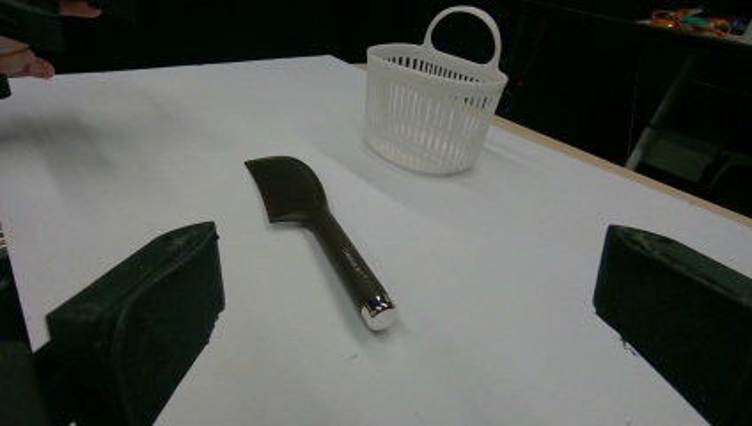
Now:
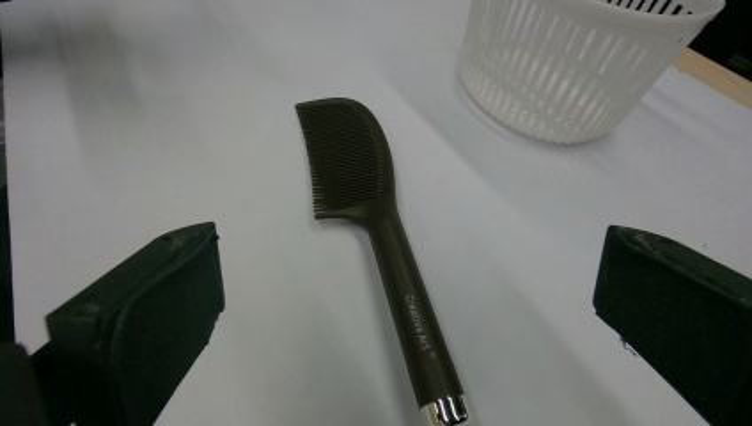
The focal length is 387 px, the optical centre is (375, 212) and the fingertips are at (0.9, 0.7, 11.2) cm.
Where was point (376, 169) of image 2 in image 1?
[311, 189]
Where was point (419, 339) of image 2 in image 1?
[355, 270]
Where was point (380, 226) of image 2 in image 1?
[319, 219]
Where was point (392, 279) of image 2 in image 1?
[331, 245]
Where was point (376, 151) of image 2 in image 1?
[309, 180]
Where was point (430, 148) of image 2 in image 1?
[349, 181]
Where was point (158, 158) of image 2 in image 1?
[133, 199]
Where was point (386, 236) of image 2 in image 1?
[324, 224]
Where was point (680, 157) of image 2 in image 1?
[518, 178]
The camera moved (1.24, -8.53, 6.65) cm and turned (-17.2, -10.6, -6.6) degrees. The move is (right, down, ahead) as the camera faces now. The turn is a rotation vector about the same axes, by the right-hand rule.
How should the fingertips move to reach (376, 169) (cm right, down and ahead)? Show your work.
In image 1: (311, 189)
Lens distortion: small
Corrected for the turn = (311, 189) rotated by (17.2, 10.6, 6.6) degrees = (392, 64)
Disparity in y = 64 − 169 = -105 px
Pixels from centre = 64 − 212 = -148 px
Depth = (focal length × move down − pixels from centre × move ahead) / disparity = (387 × (-8.53) − (-148) × 6.65) / (-105) = (-3301.11 − (-984.2)) / (-105) = -2316.91 / (-105) = 22.1 cm
Right of the camera = (x − centre x) × depth / focal length = (376 − 375) × 22.1 / 387 = 0.1 cm
Down from the camera = (y − centre y) × depth / focal length = (169 − 212) × 22.1 / 387 = -2.5 cm
From the fingertips = (right, down, depth) − fingertips = (0.1, -2.5, 22.1) − (0.9, 0.7, 11.2) = (-0.8, -3.2, 10.9) cm
Is that point where the fingertips would close? no
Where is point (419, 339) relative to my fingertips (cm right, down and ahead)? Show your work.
In image 1: (355, 270)
Lens distortion: small
Corrected for the turn = (355, 270) rotated by (17.2, 10.6, 6.6) degrees = (428, 154)
Disparity in y = 154 − 339 = -185 px
Pixels from centre = 154 − 212 = -58 px
Depth = (focal length × move down − pixels from centre × move ahead) / disparity = (387 × (-8.53) − (-58) × 6.65) / (-185) = (-3301.11 − (-385.7)) / (-185) = -2915.41 / (-185) = 15.8 cm
Right of the camera = (x − centre x) × depth / focal length = (419 − 375) × 15.8 / 387 = 1.8 cm
Down from the camera = (y − centre y) × depth / focal length = (339 − 212) × 15.8 / 387 = 5.2 cm
From the fingertips = (right, down, depth) − fingertips = (1.8, 5.2, 15.8) − (0.9, 0.7, 11.2) = (0.9, 4.5, 4.6) cm
Is that point where the fingertips would close? no
